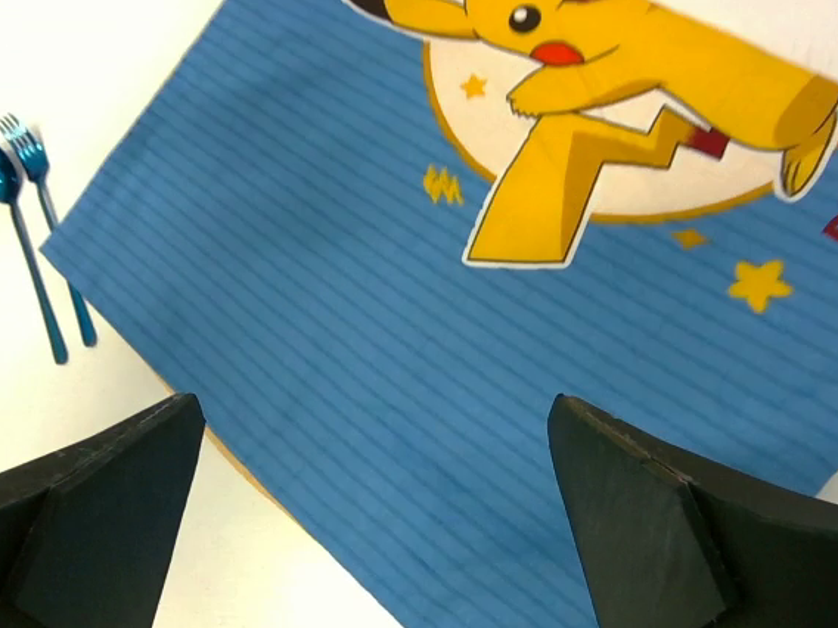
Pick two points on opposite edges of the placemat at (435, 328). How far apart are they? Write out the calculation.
True size ~ 36.5 cm
Edge pixels: (273, 494), (724, 35)
Size in pixels = sqrt((724 - 273)**2 + (494 - 35)**2) = 643 px
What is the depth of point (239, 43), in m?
0.422
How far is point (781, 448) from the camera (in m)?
0.274
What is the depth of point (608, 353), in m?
0.308
